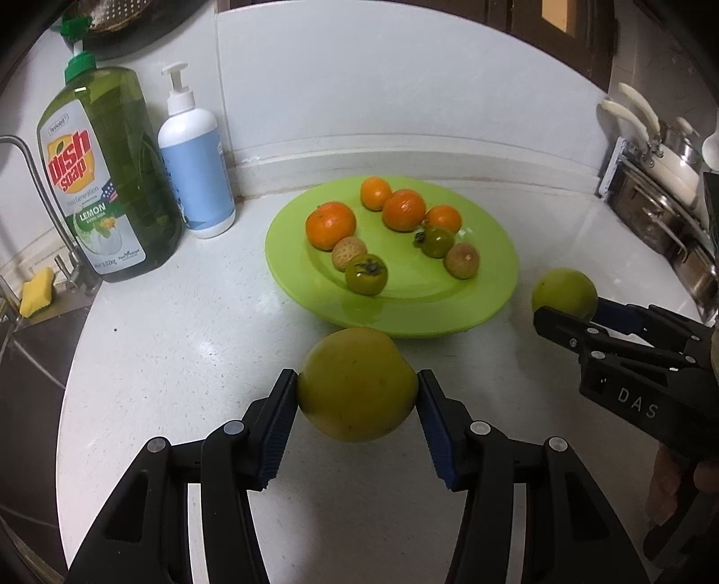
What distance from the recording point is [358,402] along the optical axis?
0.307 feet

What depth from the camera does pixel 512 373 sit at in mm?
163

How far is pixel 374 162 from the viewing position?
31.7 cm

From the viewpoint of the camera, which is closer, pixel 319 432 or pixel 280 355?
pixel 319 432

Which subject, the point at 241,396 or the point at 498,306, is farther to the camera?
the point at 498,306

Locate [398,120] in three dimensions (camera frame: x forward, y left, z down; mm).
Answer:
(289, -54, -234)

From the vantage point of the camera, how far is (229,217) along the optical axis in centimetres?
25.6

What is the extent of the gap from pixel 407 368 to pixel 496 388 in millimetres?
92

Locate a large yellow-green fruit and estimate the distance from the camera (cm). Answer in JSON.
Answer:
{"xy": [355, 404], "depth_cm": 9.4}

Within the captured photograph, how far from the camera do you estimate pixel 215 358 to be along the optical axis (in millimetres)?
169

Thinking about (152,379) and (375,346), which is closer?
(375,346)

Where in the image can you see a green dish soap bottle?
(108, 180)

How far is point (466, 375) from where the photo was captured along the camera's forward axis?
0.163m

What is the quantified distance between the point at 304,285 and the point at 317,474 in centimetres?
12.2

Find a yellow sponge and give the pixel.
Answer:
[36,292]

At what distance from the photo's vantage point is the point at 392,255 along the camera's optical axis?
22.9cm

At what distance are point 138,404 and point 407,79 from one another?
1.370 ft

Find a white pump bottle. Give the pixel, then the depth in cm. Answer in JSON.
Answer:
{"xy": [196, 157], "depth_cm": 18.7}

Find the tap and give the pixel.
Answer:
[27, 162]

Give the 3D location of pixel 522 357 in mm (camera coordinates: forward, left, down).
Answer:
(170, -120, 38)

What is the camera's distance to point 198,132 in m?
0.174

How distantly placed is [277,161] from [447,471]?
0.332m

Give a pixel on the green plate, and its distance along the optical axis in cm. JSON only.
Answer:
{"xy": [288, 270], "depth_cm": 19.8}
